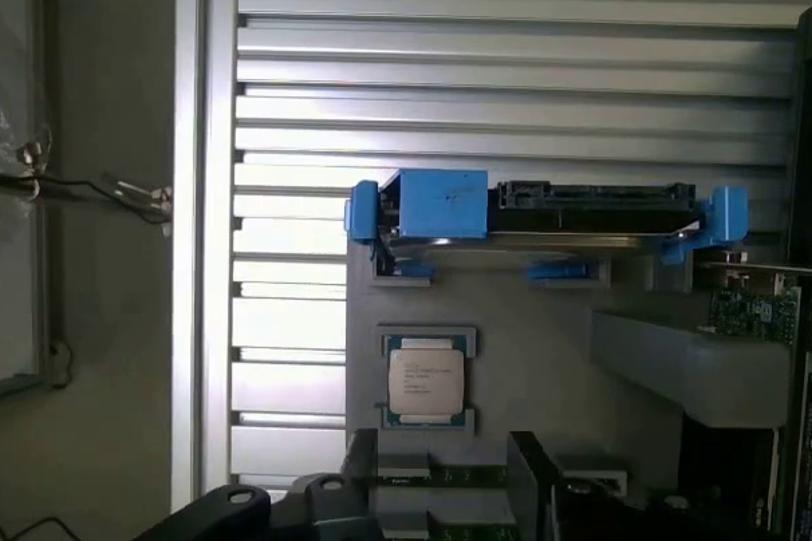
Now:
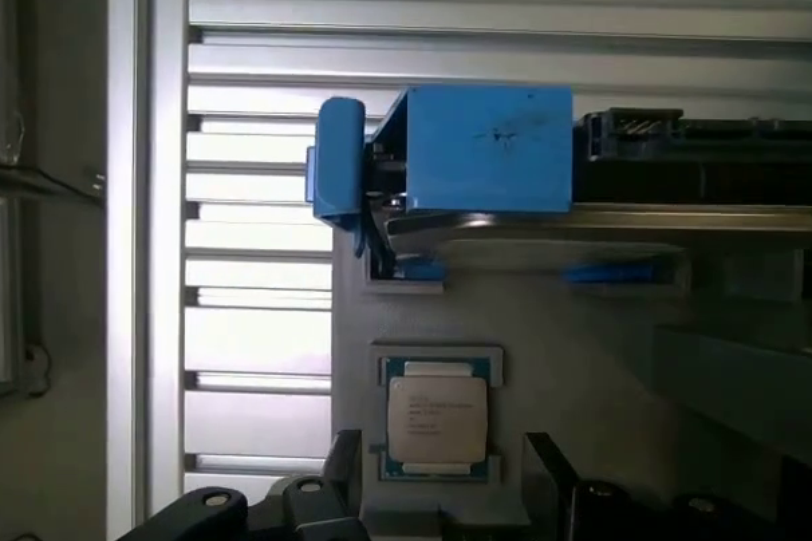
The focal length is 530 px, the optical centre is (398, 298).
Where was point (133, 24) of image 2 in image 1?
[193, 81]
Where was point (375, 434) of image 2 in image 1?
[379, 394]
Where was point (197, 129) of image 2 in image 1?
[242, 160]
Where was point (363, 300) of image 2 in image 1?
[370, 291]
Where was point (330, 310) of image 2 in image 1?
[345, 299]
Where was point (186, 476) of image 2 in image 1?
[233, 430]
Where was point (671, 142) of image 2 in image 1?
[543, 199]
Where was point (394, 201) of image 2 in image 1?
[393, 230]
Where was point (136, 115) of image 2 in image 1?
[195, 150]
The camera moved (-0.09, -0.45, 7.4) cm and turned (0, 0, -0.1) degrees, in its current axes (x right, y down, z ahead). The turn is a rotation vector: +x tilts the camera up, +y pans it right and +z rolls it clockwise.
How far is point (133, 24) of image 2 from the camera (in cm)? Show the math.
Same point in image 1: (193, 81)
Lens distortion: small
With the camera's turn undone = (193, 81) rotated by (0, 0, 0.1) degrees = (193, 81)
Parallax in x = 193 − 133 = 60 px
Pixels from centre = 193 − 398 = -205 px
Depth = (focal length × move right − pixels from centre × move ahead) / parallax = (530 × (-0.09) − (-205) × 7.4) / 60 = (-47.7 − (-1517)) / 60 = 1469.3 / 60 = 24.5 cm
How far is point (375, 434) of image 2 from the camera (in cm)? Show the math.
Same point in image 1: (379, 394)
Lens distortion: small
With the camera's turn undone = (379, 394) rotated by (0, 0, 0.1) degrees = (379, 394)
Parallax in y = 394 − 434 = -40 px
Pixels from centre = 394 − 298 = 96 px
Depth = (focal length × move down − pixels from centre × move ahead) / parallax = (530 × (-0.45) − 96 × 7.4) / (-40) = (-238.5 − 710.4) / (-40) = -948.9 / (-40) = 23.7 cm
